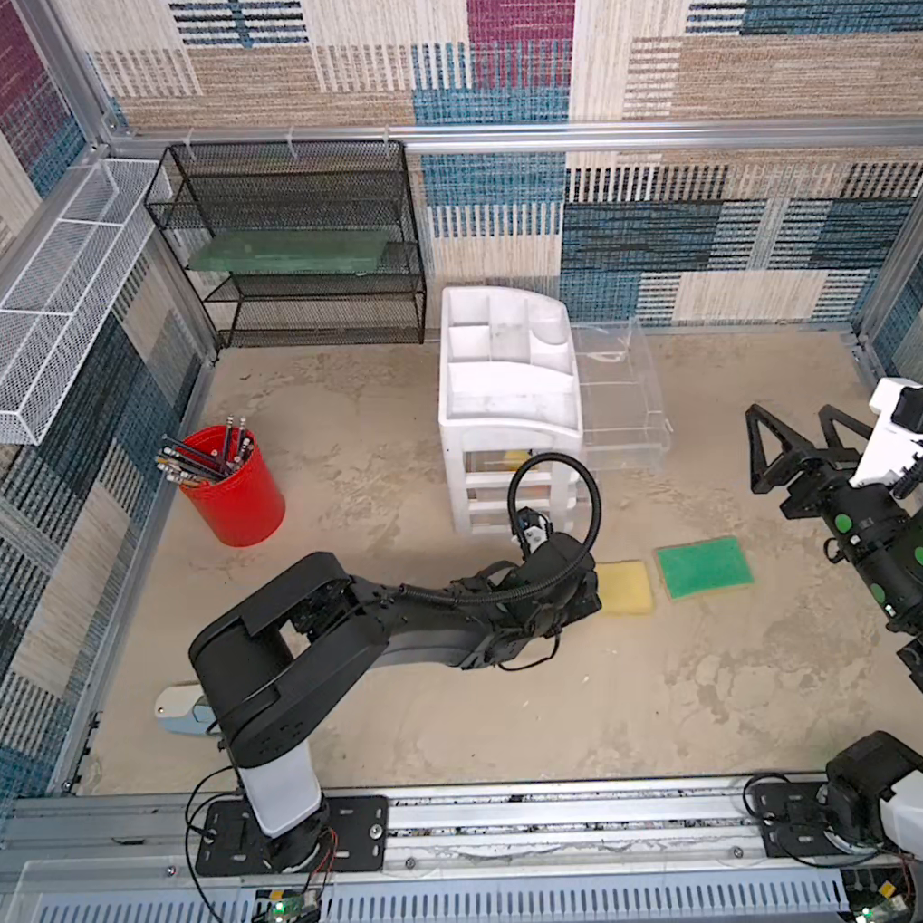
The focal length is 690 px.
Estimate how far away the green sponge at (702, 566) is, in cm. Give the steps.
Actual size ≈ 12.4 cm
Edge pixels: (660, 575), (745, 556)
Size in the image = √((745 − 660)² + (575 − 556)²) = 87 px
Depth = focal length × actual size / size in the image = 690 × 12.4 / 87 = 98.3 cm
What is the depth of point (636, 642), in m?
0.882
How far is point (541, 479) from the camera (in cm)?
87.4
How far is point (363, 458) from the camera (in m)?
1.075
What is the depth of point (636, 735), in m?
0.819
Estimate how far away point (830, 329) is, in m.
1.260
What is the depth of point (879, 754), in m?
0.677
